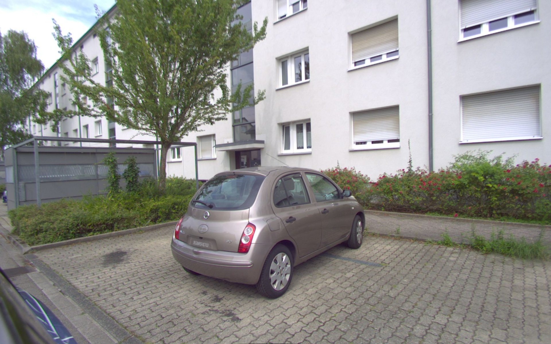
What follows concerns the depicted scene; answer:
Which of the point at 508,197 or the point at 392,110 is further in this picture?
the point at 392,110

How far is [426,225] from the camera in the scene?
6.44 m

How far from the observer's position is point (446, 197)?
7056mm

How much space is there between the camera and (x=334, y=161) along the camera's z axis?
425 inches

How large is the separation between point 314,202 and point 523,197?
5301 mm

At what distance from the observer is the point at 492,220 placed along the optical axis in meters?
6.32

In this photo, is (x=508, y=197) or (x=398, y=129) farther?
(x=398, y=129)

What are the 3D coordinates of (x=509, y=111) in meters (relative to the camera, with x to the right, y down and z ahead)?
(6.40, -1.55, 7.68)

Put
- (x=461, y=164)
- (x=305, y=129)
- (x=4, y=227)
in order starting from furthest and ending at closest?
(x=305, y=129) → (x=4, y=227) → (x=461, y=164)

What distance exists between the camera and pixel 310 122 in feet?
38.7

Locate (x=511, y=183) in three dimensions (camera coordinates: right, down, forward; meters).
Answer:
(5.40, 0.28, 6.43)

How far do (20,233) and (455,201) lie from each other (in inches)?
398

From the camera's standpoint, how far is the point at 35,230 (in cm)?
598

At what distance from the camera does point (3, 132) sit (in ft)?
91.2

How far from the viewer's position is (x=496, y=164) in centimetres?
637

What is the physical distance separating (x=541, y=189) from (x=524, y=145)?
6.76ft

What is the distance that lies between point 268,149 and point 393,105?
5523mm

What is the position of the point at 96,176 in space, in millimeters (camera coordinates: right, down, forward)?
(-6281, 178, 10292)

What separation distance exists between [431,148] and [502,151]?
1.67m

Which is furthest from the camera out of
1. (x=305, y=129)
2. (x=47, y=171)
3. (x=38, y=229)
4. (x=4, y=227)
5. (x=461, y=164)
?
(x=305, y=129)

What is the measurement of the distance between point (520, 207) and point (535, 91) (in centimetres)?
322

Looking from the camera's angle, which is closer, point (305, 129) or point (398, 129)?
point (398, 129)

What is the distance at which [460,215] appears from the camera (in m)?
7.07
